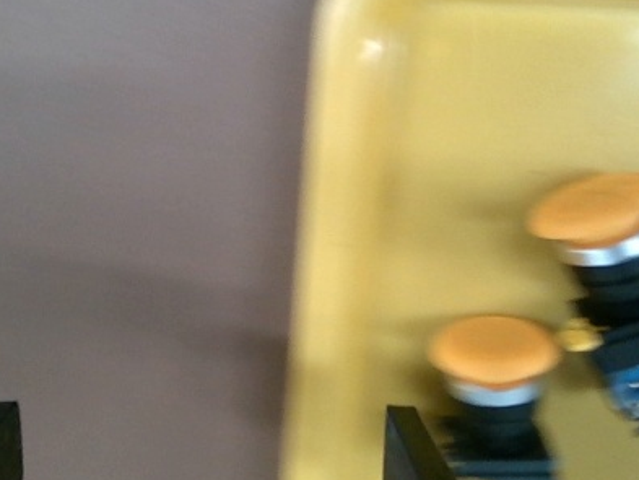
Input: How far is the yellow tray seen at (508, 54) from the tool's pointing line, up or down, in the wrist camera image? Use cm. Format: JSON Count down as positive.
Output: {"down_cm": -10}
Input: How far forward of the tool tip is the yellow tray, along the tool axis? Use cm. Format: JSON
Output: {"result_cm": 6}
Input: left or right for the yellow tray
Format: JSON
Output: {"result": "right"}
